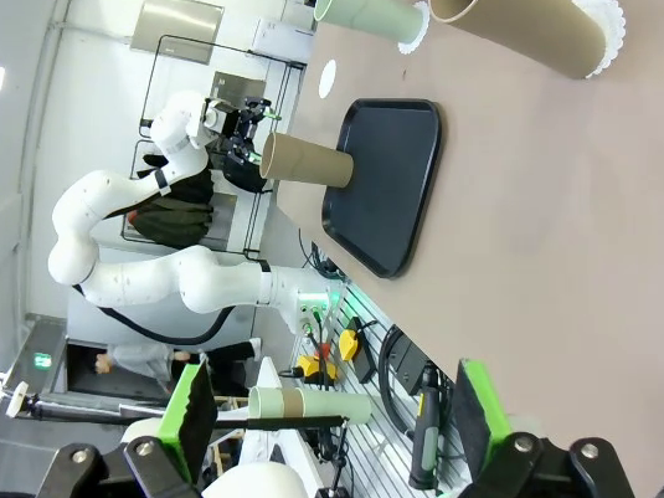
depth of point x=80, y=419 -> That's 25.1 in.
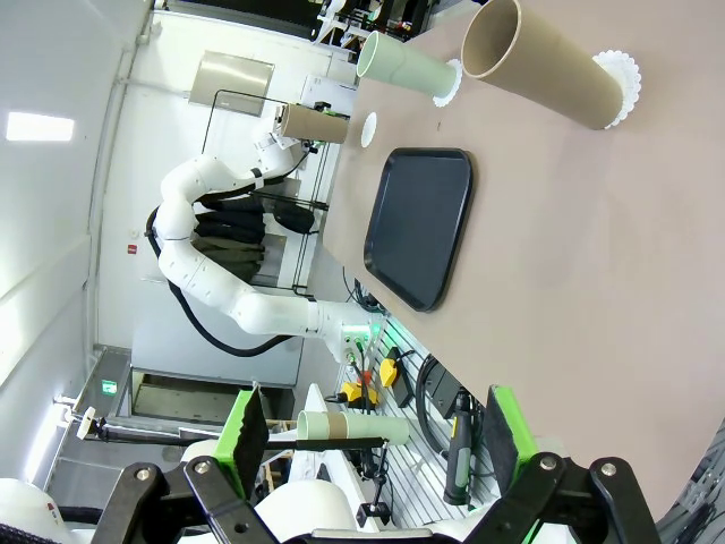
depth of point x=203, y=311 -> That's 165.6 in.
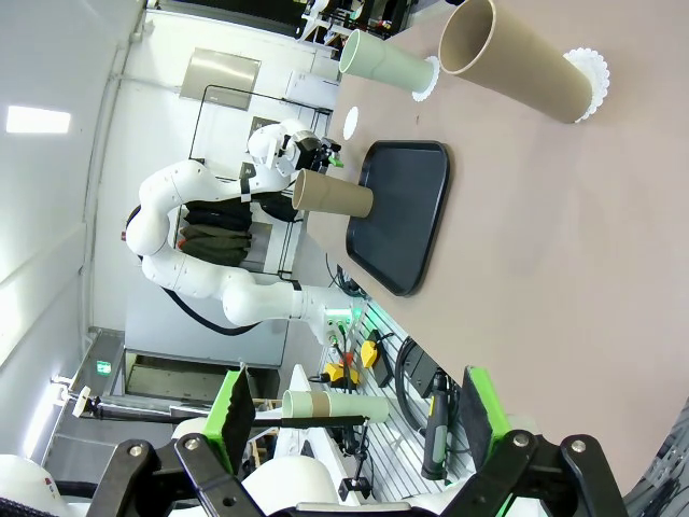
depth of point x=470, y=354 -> That's 19.0 in.
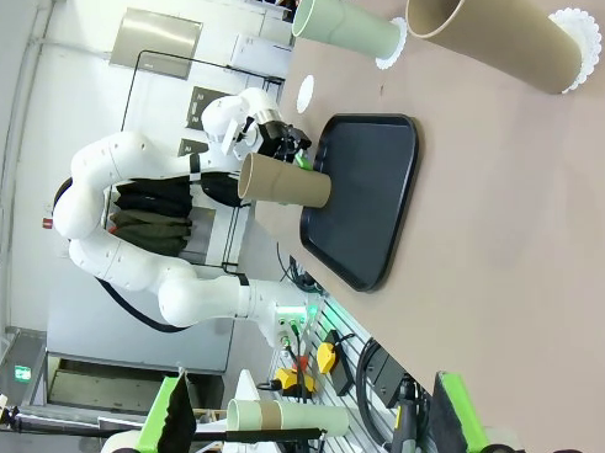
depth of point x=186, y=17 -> That's 159.9 in.
